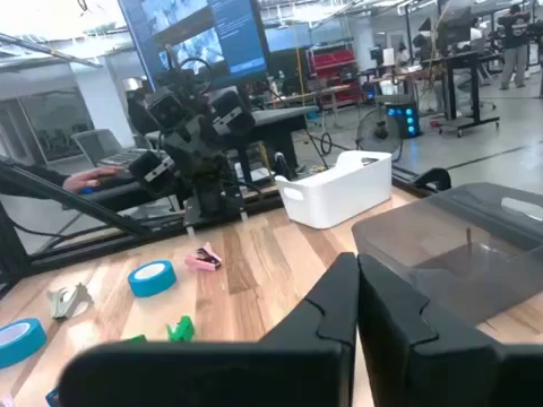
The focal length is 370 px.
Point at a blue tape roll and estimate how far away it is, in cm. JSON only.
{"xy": [16, 340], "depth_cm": 42.3}
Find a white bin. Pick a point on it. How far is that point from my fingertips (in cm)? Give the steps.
Where the fingertips would meet: at (358, 268), depth ≈ 10.9 cm
White bin: at (325, 198), depth ≈ 59.4 cm
Ahead = object depth − fingertip depth = 59.4 − 10.9 = 48.5 cm
Right of the fingertips ≈ -0.6 cm
Down from the fingertips ≈ -3.0 cm
Distance = √(ahead² + right² + down²) = √(48.5² + (-0.6)² + (-3.0)²) = 48.6 cm
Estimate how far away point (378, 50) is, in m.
4.502
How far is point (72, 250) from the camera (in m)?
0.719
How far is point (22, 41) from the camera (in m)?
3.437
